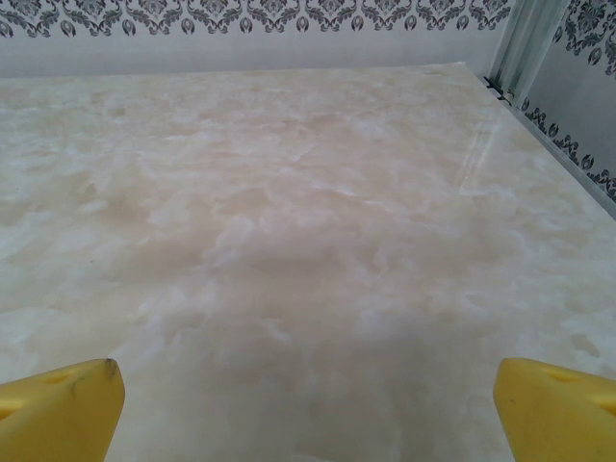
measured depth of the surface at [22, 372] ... 17.6 centimetres
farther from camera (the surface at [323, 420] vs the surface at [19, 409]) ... The surface at [323, 420]
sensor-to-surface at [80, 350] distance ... 18.4 centimetres
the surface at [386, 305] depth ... 20.6 centimetres
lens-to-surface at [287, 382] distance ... 17.6 centimetres
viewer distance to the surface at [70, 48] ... 39.2 centimetres
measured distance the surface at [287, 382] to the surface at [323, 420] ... 2.3 centimetres
